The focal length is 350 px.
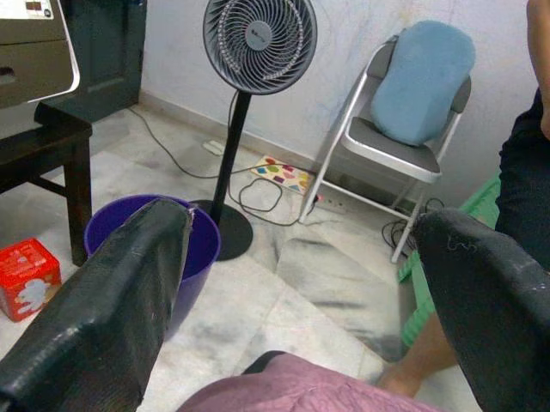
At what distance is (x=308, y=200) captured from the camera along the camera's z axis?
141.0 centimetres

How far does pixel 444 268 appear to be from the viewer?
8.6 cm

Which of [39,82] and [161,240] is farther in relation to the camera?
[39,82]

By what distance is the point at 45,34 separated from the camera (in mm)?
569

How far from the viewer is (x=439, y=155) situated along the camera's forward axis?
1356 millimetres

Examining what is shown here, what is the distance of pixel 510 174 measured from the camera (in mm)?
820

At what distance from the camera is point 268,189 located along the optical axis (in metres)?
1.512

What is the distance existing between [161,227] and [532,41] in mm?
935

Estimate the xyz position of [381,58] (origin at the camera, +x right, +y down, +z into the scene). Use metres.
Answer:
(0.410, -0.562, 1.352)

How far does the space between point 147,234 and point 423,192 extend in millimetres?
1382

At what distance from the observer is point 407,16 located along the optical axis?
1343mm

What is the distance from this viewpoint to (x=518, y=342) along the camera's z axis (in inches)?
2.47

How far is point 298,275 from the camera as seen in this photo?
116.4 centimetres

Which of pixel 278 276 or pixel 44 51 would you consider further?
pixel 278 276

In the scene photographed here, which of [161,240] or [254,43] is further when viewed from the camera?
[254,43]

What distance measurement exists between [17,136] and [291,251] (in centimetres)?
85.4

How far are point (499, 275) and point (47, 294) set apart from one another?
38.98 inches

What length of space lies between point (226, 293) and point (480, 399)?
3.226 ft

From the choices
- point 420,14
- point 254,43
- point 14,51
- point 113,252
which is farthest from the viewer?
point 420,14

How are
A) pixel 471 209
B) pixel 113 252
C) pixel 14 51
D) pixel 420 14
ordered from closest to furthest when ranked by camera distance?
pixel 113 252, pixel 14 51, pixel 471 209, pixel 420 14

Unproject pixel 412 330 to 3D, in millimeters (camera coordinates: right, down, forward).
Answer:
(411, 377, 1045)

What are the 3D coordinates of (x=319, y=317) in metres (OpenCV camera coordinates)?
(0.132, 0.340, 1.050)

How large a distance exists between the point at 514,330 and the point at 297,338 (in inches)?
38.33
